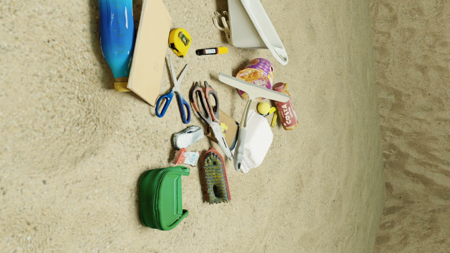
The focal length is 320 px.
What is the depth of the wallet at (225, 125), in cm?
88.8
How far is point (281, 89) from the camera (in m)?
1.172
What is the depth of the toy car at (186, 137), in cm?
77.1
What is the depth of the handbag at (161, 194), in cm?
69.5
